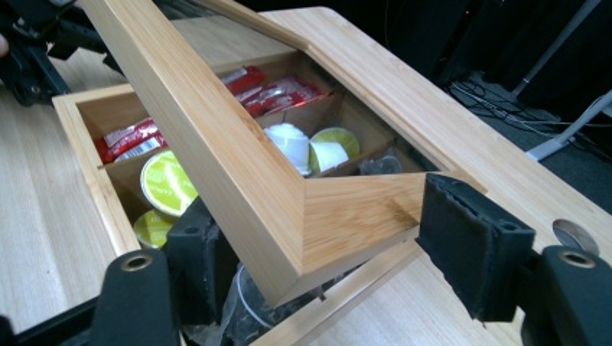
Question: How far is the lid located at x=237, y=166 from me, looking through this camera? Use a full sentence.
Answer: The lid located at x=237, y=166 has a depth from the camera of 7.8 centimeters.

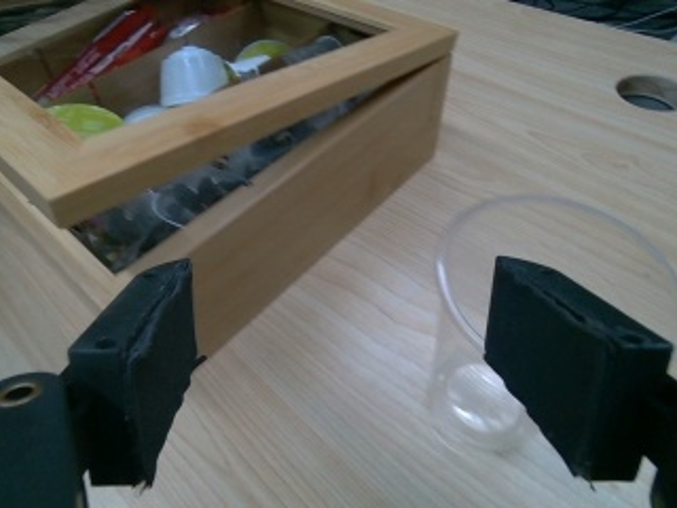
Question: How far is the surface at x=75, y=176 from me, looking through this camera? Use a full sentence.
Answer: The surface at x=75, y=176 has a depth from the camera of 13.4 centimeters.

